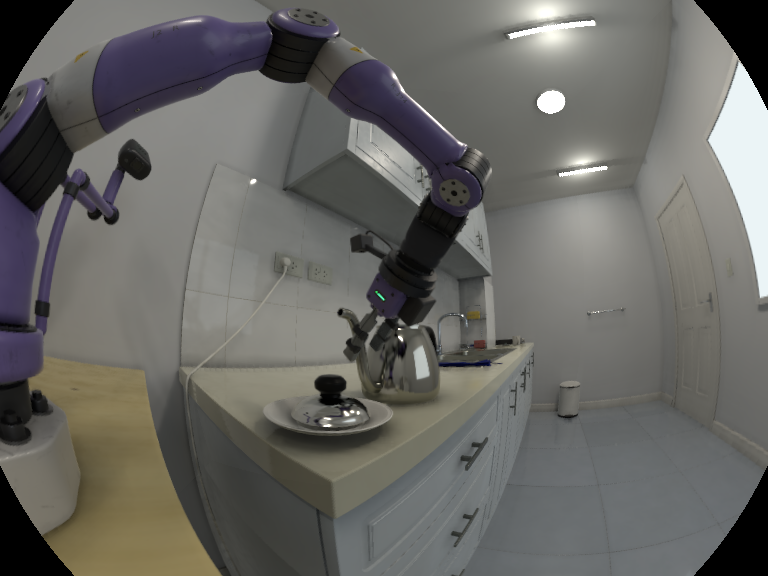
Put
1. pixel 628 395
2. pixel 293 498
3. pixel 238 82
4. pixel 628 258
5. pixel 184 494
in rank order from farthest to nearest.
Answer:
pixel 628 258 > pixel 628 395 > pixel 238 82 > pixel 184 494 > pixel 293 498

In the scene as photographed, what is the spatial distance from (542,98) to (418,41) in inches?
39.10

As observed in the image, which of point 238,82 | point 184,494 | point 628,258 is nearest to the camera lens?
point 184,494

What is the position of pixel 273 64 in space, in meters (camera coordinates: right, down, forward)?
(-0.089, -0.179, 0.135)

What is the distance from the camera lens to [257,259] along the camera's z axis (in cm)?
73.5

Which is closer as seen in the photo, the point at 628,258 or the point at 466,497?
the point at 466,497

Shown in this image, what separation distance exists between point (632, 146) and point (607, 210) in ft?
3.242

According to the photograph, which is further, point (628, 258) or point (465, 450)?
point (628, 258)

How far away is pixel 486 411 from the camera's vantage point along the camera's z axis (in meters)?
0.569

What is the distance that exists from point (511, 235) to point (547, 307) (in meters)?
1.029

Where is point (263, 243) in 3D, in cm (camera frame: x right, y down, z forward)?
(-39.2, -14.5, 75.7)

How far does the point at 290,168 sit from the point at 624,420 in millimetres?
3218

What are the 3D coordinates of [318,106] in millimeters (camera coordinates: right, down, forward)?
(-270, -747, 840)

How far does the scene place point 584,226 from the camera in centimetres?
238.9

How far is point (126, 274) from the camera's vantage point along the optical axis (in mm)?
400

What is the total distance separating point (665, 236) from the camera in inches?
56.17

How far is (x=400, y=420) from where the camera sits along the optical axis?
289 mm

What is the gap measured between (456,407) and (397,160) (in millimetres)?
862

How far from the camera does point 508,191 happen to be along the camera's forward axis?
265.2 cm

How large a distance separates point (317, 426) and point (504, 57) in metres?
2.000

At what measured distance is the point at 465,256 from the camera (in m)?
1.625

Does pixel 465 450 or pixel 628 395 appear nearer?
pixel 465 450

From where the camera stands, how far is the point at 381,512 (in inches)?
7.99
